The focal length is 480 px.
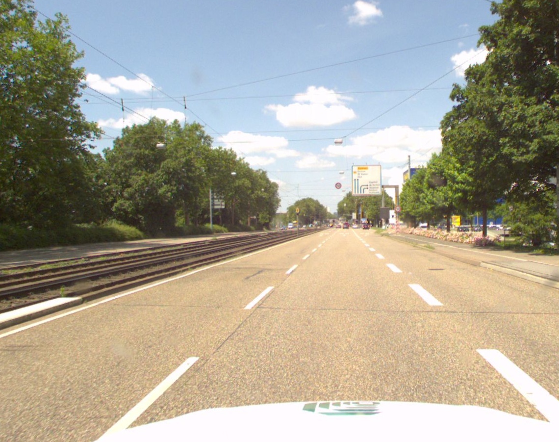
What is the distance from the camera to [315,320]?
6.91 metres

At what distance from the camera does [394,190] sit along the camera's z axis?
179 feet

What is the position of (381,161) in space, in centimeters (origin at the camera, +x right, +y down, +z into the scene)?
(1227, -688, 5469)

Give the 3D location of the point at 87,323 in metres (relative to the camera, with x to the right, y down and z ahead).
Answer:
(-2.74, 1.47, 7.33)

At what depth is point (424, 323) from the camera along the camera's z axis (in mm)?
6542

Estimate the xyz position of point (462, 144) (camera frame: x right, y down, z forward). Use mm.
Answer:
(8352, -3407, 20683)

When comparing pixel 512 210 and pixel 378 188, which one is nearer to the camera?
pixel 378 188

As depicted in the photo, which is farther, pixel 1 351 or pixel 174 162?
pixel 174 162

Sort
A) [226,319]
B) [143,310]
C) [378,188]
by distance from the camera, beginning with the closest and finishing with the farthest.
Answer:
[226,319]
[143,310]
[378,188]

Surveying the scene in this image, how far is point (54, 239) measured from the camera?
38591 mm

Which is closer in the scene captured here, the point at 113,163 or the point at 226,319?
the point at 226,319

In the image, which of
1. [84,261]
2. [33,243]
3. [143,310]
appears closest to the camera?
[143,310]

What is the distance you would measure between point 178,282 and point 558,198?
1596 centimetres

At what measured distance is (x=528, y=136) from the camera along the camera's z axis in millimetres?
16192

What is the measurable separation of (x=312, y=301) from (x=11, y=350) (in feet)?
14.9

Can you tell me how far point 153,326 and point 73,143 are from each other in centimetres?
3297

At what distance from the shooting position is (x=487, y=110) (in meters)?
17.8

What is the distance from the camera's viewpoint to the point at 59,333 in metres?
6.75

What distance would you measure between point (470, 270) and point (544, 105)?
332 inches

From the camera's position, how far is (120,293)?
33.9 ft

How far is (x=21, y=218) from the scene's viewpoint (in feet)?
126

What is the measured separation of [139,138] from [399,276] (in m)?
51.3

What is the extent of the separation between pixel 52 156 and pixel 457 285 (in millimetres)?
30760
